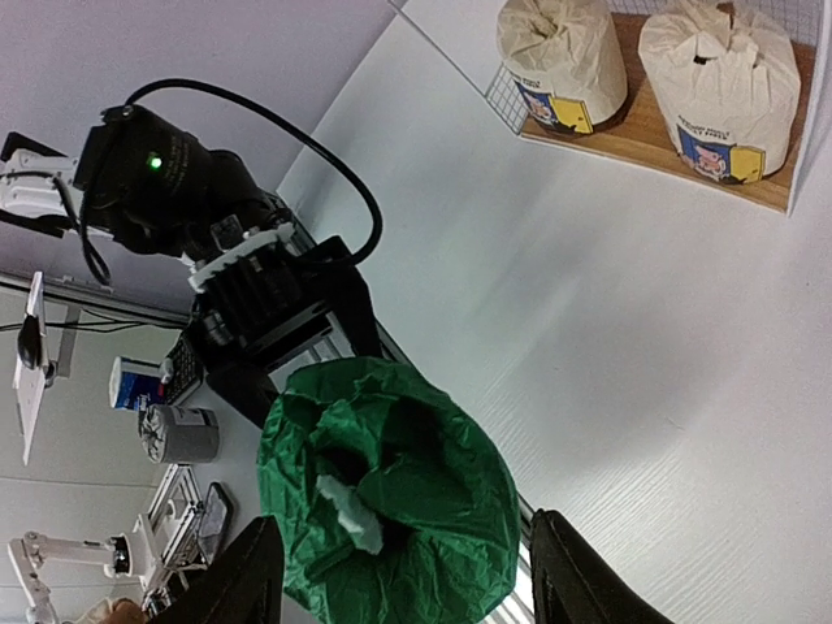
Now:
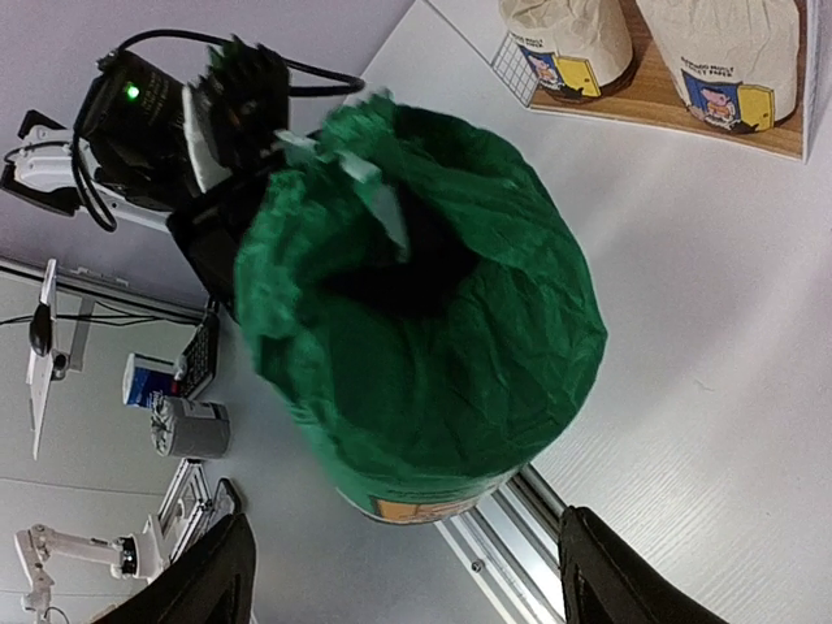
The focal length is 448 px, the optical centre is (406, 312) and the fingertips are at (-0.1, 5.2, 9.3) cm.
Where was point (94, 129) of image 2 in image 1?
[112, 202]
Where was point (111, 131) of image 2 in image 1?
[129, 204]
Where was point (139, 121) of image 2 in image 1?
[160, 192]
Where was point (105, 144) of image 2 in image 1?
[120, 214]
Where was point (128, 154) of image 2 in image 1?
[140, 220]
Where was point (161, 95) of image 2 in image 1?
[183, 163]
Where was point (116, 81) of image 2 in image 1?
[131, 142]
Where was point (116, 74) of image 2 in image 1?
[129, 132]
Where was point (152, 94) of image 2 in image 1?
[175, 163]
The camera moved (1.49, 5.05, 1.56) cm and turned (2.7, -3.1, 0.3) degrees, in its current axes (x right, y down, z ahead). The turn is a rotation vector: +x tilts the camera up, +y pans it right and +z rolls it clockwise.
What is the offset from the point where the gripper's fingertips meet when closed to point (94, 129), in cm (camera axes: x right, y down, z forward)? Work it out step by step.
In image 1: (112, 202)
Lens distortion: too large to triangulate
Estimated depth ≈ 18.4 cm
Right of the camera ≈ -16.6 cm
Down from the camera ≈ -9.8 cm
From the fingertips = (right, down, depth) - fingertips = (-16.6, -9.8, 18.4) - (-0.1, 5.2, 9.3) = (-16.5, -15.0, 9.1) cm
If I closed now, would that point be between the fingertips? no
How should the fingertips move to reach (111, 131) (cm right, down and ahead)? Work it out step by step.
In image 1: (129, 204)
Lens distortion: too large to triangulate
Estimated depth ≈ 19.3 cm
Right of the camera ≈ -16.1 cm
Down from the camera ≈ -9.8 cm
From the fingertips = (right, down, depth) - fingertips = (-16.1, -9.8, 19.3) - (-0.1, 5.2, 9.3) = (-16.0, -15.0, 10.0) cm
If I closed now, would that point be between the fingertips? no
